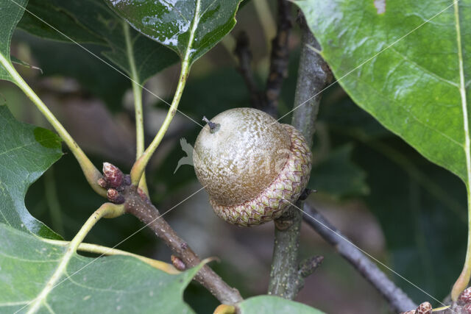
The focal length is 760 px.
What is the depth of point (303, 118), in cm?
13.9
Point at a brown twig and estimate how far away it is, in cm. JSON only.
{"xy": [306, 126], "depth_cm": 13.9}
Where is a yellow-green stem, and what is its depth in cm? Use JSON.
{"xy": [136, 104], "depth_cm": 14.6}
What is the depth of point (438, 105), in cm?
12.6
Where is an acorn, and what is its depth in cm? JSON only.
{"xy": [250, 165], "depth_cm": 12.9}
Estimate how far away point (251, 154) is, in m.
0.128
